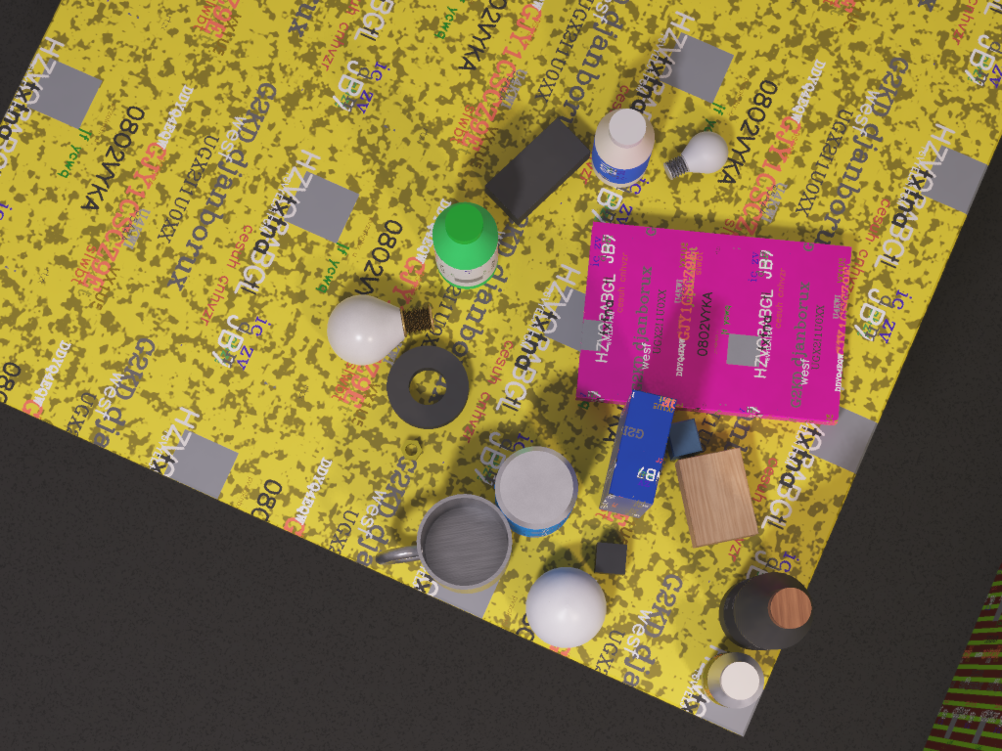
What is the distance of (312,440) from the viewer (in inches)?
71.88

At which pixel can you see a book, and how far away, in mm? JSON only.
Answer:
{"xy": [715, 323], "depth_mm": 1816}

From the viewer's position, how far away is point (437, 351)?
1.82m

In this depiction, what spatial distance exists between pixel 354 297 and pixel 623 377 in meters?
0.24

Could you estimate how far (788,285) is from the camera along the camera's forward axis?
182.1 centimetres

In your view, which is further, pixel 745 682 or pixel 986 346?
pixel 986 346

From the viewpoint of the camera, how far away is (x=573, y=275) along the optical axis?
184.4 cm

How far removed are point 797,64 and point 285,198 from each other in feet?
1.51

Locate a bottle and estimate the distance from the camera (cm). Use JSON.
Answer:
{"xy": [466, 244], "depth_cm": 171.0}

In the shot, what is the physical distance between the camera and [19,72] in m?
2.80

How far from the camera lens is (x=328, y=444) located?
1825 mm

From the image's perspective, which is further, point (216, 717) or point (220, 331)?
point (216, 717)

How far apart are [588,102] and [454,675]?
104.1 cm

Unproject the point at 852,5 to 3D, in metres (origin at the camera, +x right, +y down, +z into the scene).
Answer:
(0.307, -0.323, 1.876)

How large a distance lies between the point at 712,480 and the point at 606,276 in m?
0.20

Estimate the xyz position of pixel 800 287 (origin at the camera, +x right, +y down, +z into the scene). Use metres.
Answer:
(0.254, -0.074, 1.820)

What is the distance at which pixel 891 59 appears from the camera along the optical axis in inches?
73.60

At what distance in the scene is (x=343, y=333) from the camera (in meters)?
1.78
